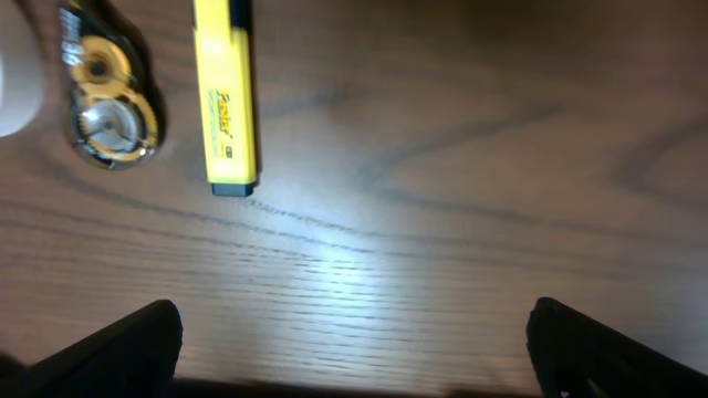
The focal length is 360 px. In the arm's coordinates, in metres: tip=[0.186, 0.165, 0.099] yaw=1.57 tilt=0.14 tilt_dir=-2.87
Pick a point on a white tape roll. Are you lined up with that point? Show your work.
White tape roll: at (23, 79)
Going straight down, the gripper lands at: (359, 201)
Gap right in the image ≈ -0.178 m
Gap up in the image ≈ 0.066 m
Image right, in the arm's axes = (cos(yaw), sin(yaw)) = (cos(1.57), sin(1.57)) = (0.001, 1.000)
Image up, in the arm's axes = (-sin(yaw), cos(yaw)) = (-1.000, 0.001)
Move = gap right × image right + gap up × image up = -0.178 × (0.001, 1.000) + 0.066 × (-1.000, 0.001) = (-0.066, -0.178) m
New position = tip + move = (0.186, 0.165) + (-0.066, -0.178) = (0.120, -0.013) m
Distance to move = √((-0.066)² + (-0.178)²) = 0.190 m
Lined up (within 0.02 m)? 0.190 ≥ 0.02, so no
